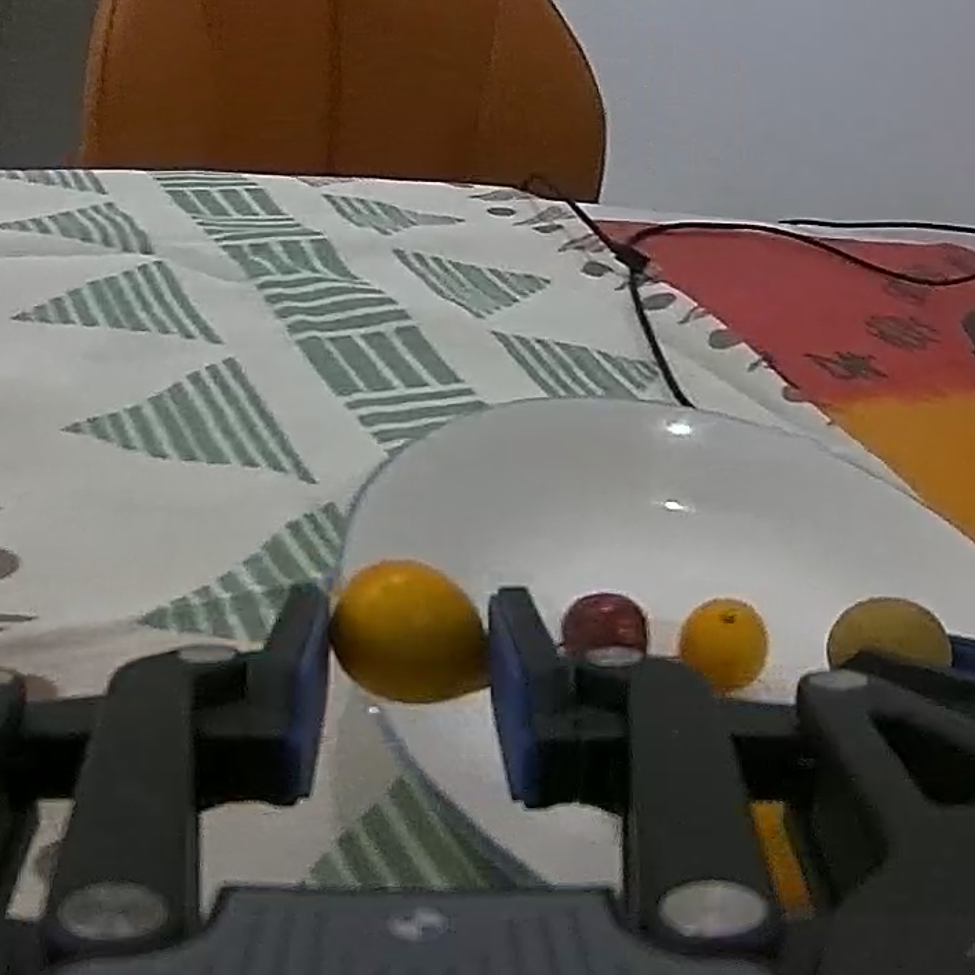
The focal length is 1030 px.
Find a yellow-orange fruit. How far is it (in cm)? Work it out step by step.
Pixel: (408, 630)
Endpoints: (405, 560), (412, 705)
Span in pixels = √((412 − 405)² + (705 − 560)²) = 145 px
Actual span ≈ 2.0 cm
Distance = focal length × actual span ÷ span in pixels = 1030 × 2.0 ÷ 145 = 14.2 cm
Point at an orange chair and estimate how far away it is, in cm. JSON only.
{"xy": [337, 42], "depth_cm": 82.9}
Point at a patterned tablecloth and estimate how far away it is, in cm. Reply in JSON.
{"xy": [13, 345], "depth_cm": 34.4}
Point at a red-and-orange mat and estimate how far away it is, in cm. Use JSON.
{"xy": [909, 345], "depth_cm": 55.7}
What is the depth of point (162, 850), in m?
0.067
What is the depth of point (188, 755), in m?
0.082
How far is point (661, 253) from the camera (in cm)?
59.7
